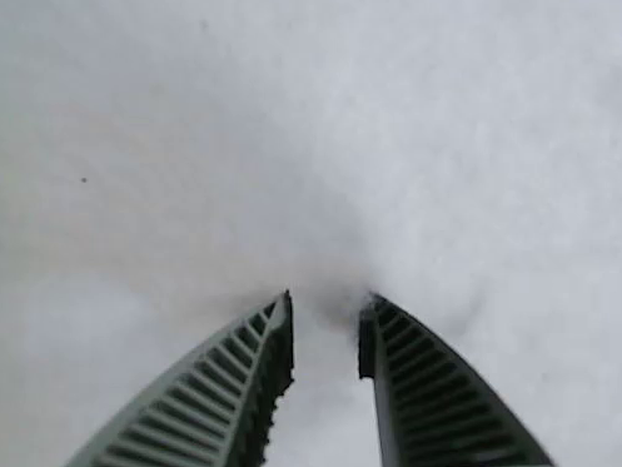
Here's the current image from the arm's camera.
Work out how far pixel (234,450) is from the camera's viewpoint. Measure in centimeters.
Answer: Approximately 8.7 centimeters.
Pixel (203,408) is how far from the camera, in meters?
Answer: About 0.094 meters.
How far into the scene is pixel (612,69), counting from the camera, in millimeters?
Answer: 107 millimeters or so.
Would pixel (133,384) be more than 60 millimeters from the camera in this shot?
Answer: yep
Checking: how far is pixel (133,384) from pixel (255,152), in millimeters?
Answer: Around 63 millimeters.
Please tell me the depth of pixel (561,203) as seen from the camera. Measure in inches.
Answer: The camera is 4.6 inches from pixel (561,203).
